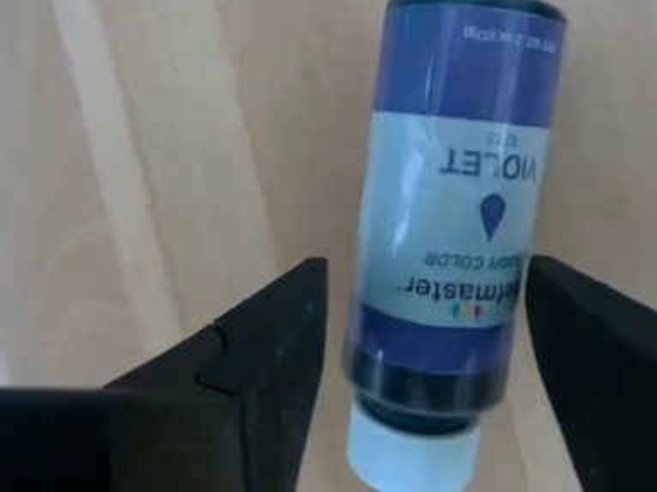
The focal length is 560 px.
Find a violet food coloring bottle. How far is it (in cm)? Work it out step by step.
Location: (460, 218)
Edge pixels: (358, 230), (530, 253)
Span in the image = sqrt((530 - 358)**2 + (253 - 230)**2) = 174 px
Actual span ~ 3.0 cm
Distance = focal length * actual span / span in the image = 560 * 3.0 / 174 = 9.7 cm
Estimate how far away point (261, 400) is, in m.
0.064
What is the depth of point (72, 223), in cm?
15.2
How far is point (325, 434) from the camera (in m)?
0.142
